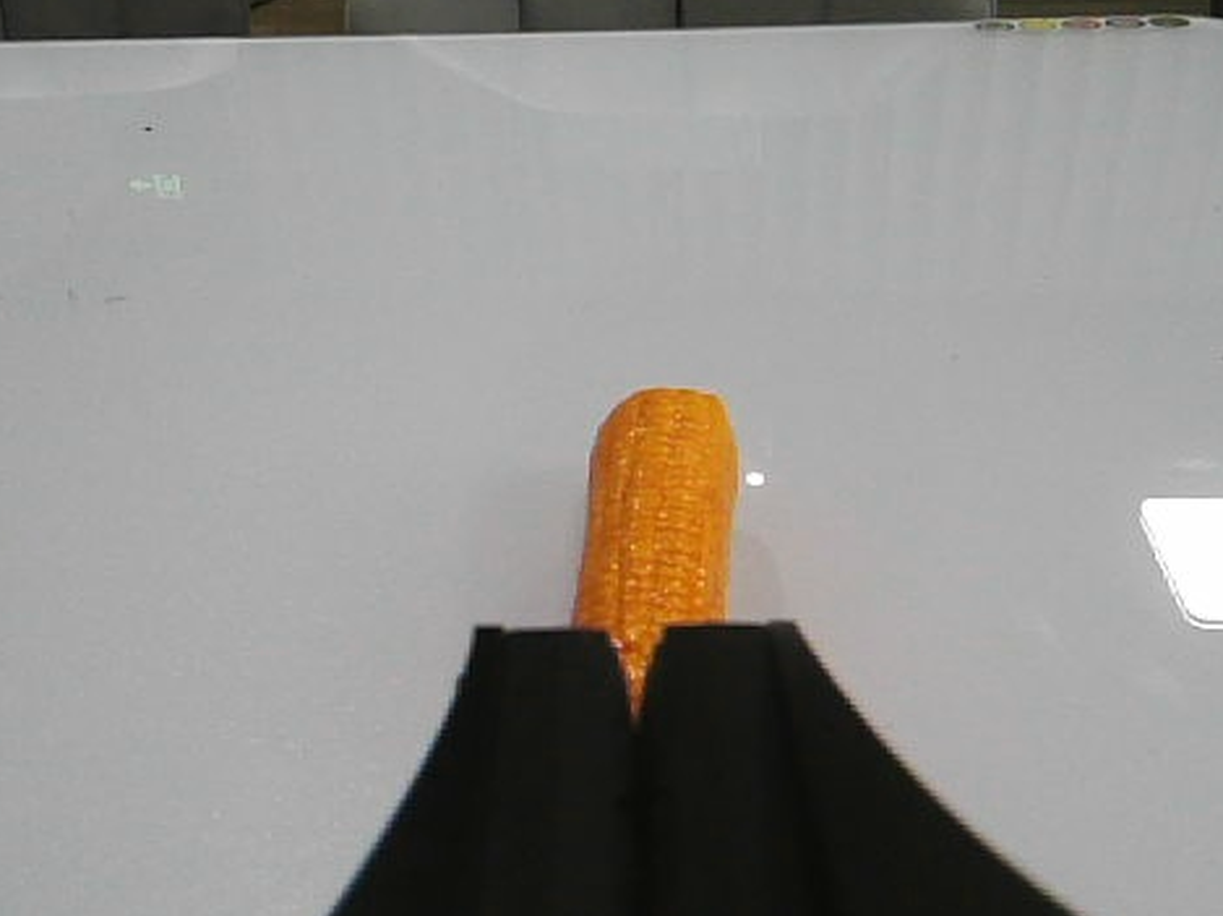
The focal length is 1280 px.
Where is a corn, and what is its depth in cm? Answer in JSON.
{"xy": [661, 497], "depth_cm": 34.1}
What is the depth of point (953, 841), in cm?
8.7
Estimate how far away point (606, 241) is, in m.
0.58
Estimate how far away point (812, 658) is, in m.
0.11
